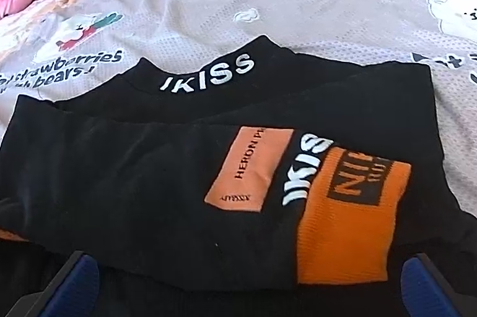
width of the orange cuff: 5.1 cm
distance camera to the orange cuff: 19.7 cm
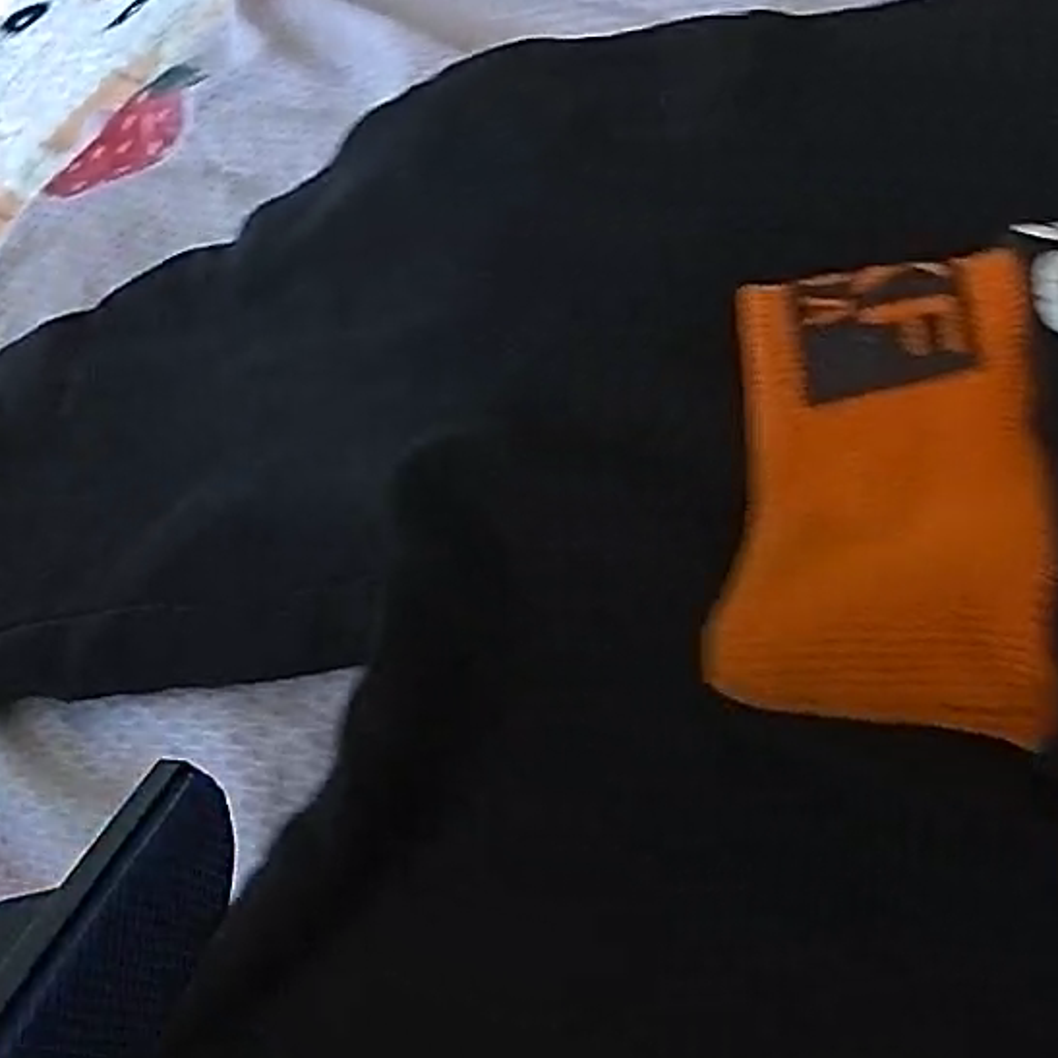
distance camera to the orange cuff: 17.9 cm
